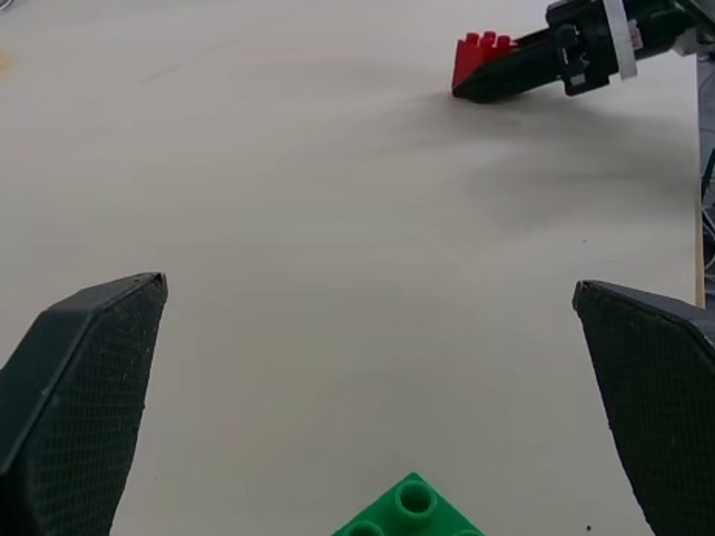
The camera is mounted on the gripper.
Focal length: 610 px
**What's the range from the camera to the spot at pixel (37, 524)?**
Roughly 2.3 inches from the viewpoint.

**Which is nearer to the camera, would you say: the spot at pixel (544, 45) or the spot at pixel (677, 456)?**
The spot at pixel (677, 456) is nearer.

**How far into the scene is the spot at pixel (599, 187), counting from the camera?**
Its depth is about 14.4 inches.

**I need to know: is the spot at pixel (632, 241) nearer the camera than the spot at pixel (17, 2) is?**
yes

